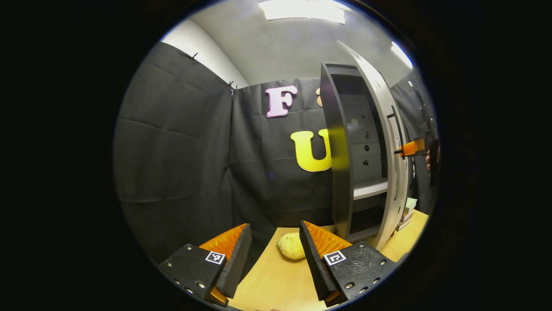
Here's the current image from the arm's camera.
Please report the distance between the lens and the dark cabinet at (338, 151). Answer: 54.9 centimeters.
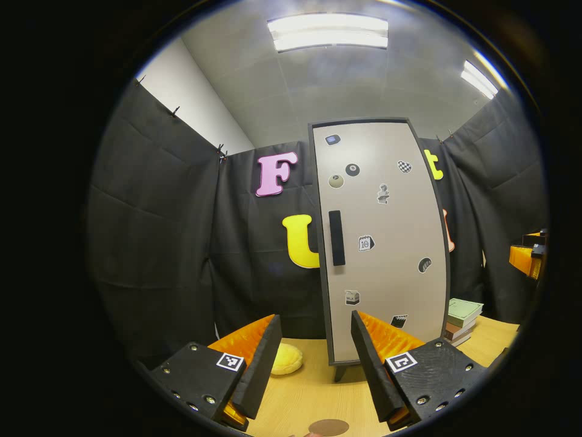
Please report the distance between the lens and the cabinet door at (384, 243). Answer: 45.9 centimeters.
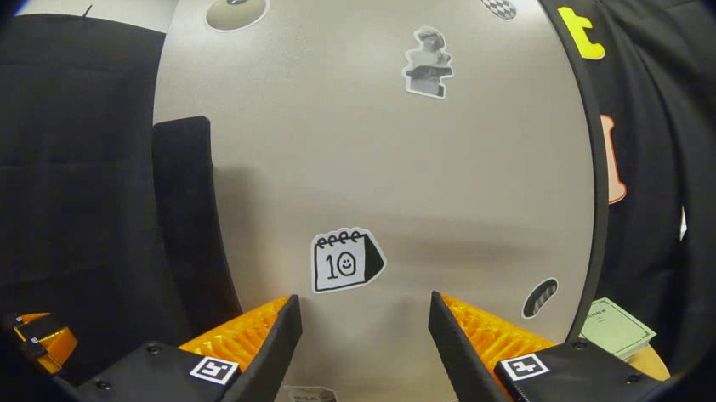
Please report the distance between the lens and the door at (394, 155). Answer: 14.8 centimeters.
